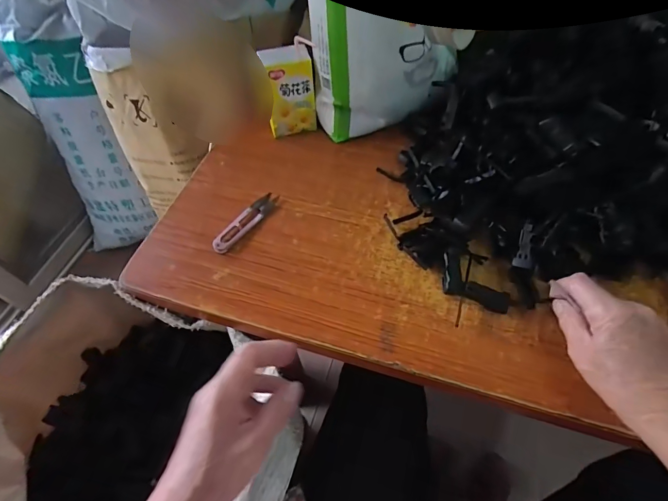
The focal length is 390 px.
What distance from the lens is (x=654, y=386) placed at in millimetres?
281

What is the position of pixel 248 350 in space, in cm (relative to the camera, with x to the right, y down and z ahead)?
(-6.5, 7.6, 29.5)

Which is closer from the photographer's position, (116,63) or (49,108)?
(116,63)

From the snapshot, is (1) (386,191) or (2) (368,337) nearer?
(2) (368,337)

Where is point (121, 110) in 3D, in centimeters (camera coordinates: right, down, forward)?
(-35.7, -23.5, 65.0)

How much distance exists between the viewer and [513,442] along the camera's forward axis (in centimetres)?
85.2

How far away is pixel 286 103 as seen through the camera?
516 millimetres

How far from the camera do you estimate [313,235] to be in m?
0.460

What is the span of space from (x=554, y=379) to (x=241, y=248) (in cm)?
34.7

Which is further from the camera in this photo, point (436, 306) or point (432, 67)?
point (432, 67)

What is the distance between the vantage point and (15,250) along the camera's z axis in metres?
1.040

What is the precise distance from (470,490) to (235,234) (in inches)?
27.55

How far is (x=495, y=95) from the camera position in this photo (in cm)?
40.2

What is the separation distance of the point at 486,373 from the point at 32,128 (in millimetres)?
1192

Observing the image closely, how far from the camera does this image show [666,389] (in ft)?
0.916

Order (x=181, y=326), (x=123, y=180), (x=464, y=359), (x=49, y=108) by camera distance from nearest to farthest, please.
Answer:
(x=464, y=359) < (x=181, y=326) < (x=49, y=108) < (x=123, y=180)

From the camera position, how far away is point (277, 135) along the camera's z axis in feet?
1.811

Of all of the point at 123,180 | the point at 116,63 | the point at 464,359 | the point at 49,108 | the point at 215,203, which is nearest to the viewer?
the point at 464,359

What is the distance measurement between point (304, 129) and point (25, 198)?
2.924 ft

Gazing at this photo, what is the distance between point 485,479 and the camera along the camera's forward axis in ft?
2.575

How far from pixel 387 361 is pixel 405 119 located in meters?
0.335

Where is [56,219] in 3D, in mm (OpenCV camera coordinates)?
(-793, -90, 1107)

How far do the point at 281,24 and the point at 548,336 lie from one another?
0.637 metres
